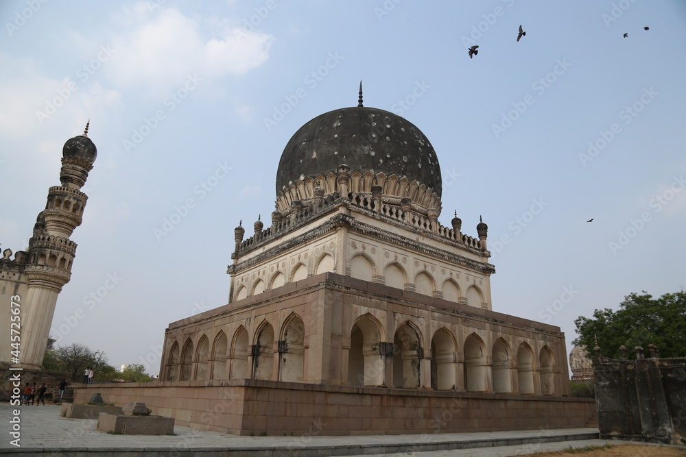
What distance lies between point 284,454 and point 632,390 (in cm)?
841

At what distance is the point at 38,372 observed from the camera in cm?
1956

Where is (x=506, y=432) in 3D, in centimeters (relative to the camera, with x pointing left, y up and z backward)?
(-403, -503, -1220)

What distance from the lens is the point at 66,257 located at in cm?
2181

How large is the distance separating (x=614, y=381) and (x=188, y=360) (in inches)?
531

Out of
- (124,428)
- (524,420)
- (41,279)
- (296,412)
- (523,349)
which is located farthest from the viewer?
(41,279)

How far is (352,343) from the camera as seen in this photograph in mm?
15750

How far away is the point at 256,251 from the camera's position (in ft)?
65.2

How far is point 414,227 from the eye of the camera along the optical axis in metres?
17.8

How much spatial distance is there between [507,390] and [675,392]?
5974 mm

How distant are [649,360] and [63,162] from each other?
2400 centimetres

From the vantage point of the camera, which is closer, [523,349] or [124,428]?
[124,428]

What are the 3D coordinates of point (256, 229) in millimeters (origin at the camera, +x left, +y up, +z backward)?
(3559, -28, -20484)

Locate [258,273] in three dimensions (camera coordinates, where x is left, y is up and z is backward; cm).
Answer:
(330, -174, -1931)

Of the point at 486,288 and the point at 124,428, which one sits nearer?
the point at 124,428

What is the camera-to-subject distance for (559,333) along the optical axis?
18.0 m

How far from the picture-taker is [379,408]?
1020 cm

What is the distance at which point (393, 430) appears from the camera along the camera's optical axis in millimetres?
10219

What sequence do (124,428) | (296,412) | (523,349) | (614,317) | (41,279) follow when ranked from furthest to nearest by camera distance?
(614,317) → (41,279) → (523,349) → (296,412) → (124,428)

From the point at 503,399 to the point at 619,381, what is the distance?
2.88m

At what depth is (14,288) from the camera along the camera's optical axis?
20719 millimetres

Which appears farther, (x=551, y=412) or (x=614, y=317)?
(x=614, y=317)

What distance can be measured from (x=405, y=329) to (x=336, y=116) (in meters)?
10.4
